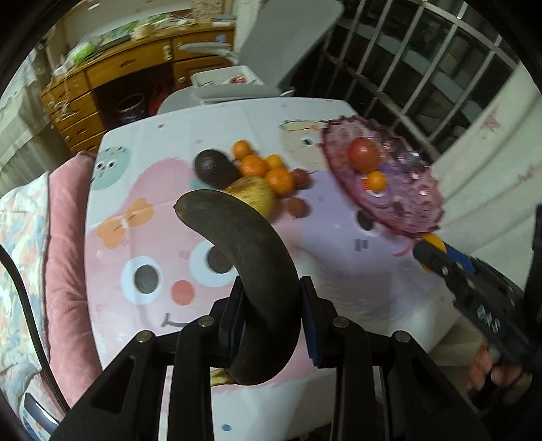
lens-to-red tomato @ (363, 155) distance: 322 millimetres.
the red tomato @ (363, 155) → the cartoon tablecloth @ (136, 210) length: 390 millimetres.
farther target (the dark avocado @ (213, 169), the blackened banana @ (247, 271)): The dark avocado.
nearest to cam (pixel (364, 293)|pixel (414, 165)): Pixel (364, 293).
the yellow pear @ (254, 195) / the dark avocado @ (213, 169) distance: 79 millimetres.
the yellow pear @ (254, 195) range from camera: 257 millimetres.
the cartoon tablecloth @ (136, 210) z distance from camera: 282 millimetres.
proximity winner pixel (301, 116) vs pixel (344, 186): Pixel (344, 186).
